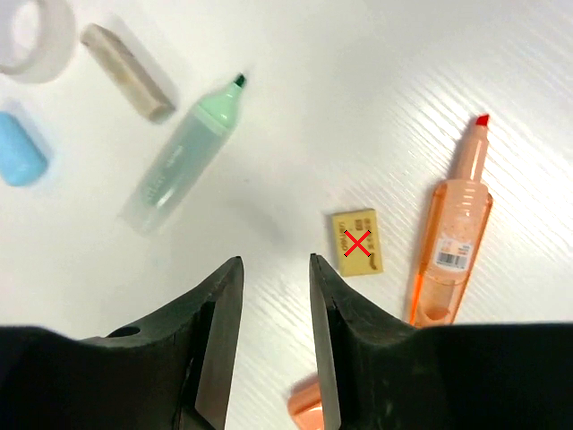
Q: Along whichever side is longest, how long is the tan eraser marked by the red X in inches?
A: In real life, the tan eraser marked by the red X is about 1.3 in long.
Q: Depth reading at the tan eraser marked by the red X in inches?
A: The distance between the camera and the tan eraser marked by the red X comes out to 7.0 in.
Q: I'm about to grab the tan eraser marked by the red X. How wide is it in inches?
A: Width-wise, the tan eraser marked by the red X comes in at 0.9 in.
